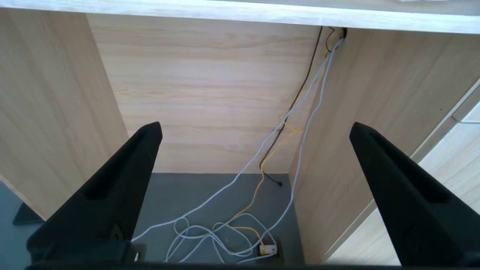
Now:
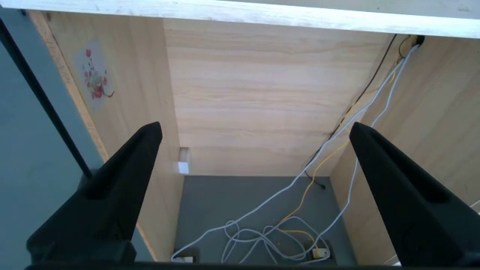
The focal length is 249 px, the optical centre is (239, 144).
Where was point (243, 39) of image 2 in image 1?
[169, 34]
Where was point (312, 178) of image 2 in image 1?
[270, 175]
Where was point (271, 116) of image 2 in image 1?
[215, 112]
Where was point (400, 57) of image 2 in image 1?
[328, 51]
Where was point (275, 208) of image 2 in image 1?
[228, 204]
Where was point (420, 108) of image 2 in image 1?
[344, 102]
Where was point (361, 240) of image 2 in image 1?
[307, 237]
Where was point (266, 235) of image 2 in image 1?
[215, 232]
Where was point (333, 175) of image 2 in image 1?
[290, 172]
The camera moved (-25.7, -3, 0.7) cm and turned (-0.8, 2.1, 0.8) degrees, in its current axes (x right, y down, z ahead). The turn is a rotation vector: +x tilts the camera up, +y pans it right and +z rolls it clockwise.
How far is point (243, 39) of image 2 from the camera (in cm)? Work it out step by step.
In image 1: (169, 34)
Lens distortion: small
With the camera's turn undone = (169, 34) rotated by (0.8, -2.1, -0.8) degrees = (157, 30)
Parallax in x = 157 - 243 = -86 px
Pixels from centre = 157 - 239 = -82 px
Depth = (focal length * move right - pixels from centre * move ahead) / parallax = (249 * (-25.7) - (-82) * 0.7) / (-86) = (-6399.3 - (-57.4)) / (-86) = -6341.9 / (-86) = 73.7 cm
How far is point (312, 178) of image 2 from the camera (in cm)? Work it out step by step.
In image 1: (270, 175)
Lens distortion: small
With the camera's turn undone = (270, 175) rotated by (0.8, -2.1, -0.8) degrees = (261, 171)
Parallax in x = 261 - 312 = -51 px
Pixels from centre = 261 - 239 = 22 px
Depth = (focal length * move right - pixels from centre * move ahead) / parallax = (249 * (-25.7) - 22 * 0.7) / (-51) = (-6399.3 - 15.4) / (-51) = -6414.7 / (-51) = 125.8 cm
